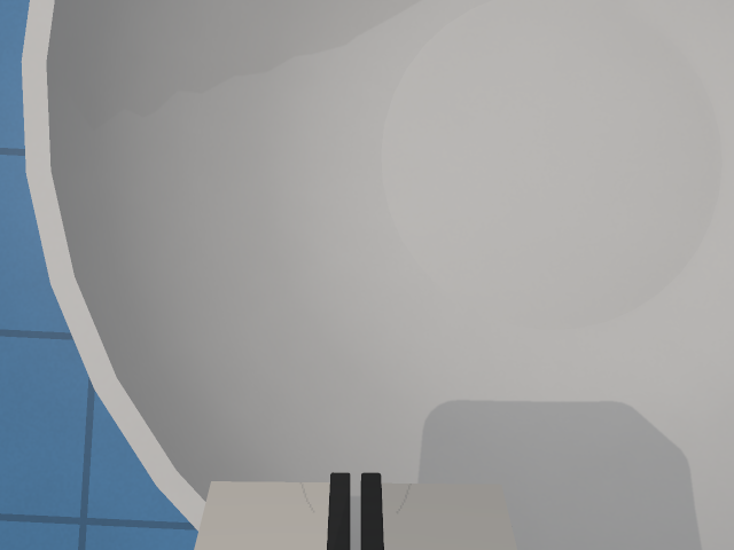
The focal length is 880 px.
Q: The spot at pixel (180, 380) and the bowl at (449, 251): which is further from the camera?
A: the bowl at (449, 251)
Q: What is the Euclidean distance between the bowl at (449, 251) and the spot at pixel (424, 158)?
A: approx. 18 millimeters
Q: The spot at pixel (586, 65) is how far from the camera?
A: approx. 164 millimeters
Q: Which sits in front relative to the camera, the spot at pixel (14, 342) or the spot at pixel (204, 344)?
A: the spot at pixel (204, 344)
Q: The spot at pixel (424, 158) and the spot at pixel (179, 311): which of them is farther from the lens?
A: the spot at pixel (424, 158)
